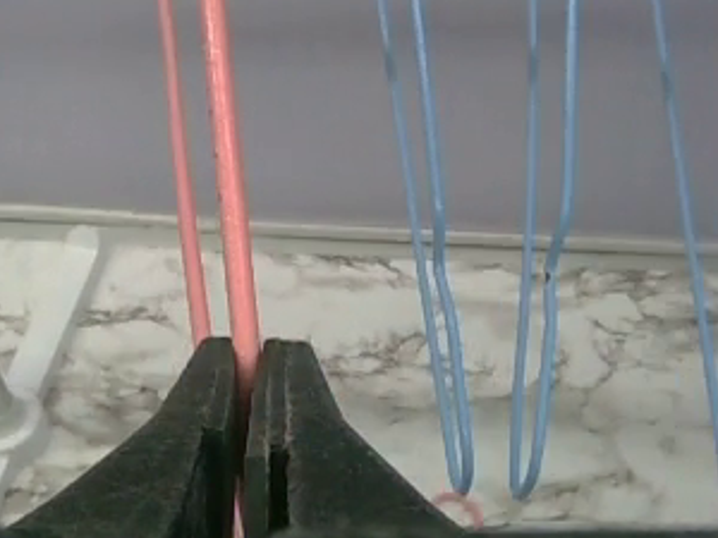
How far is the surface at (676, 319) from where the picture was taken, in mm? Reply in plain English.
757 mm, roughly.
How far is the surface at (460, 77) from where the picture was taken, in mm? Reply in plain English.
695 mm, roughly.
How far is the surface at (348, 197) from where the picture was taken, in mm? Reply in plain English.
801 mm, roughly.
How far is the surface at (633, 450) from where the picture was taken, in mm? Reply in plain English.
685 mm, roughly.
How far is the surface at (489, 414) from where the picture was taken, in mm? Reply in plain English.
702 mm, roughly.
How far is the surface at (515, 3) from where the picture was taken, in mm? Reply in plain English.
643 mm, roughly.
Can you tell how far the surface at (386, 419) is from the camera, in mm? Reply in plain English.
Roughly 699 mm.
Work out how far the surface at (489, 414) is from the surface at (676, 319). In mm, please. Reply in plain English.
Somewhere around 176 mm.
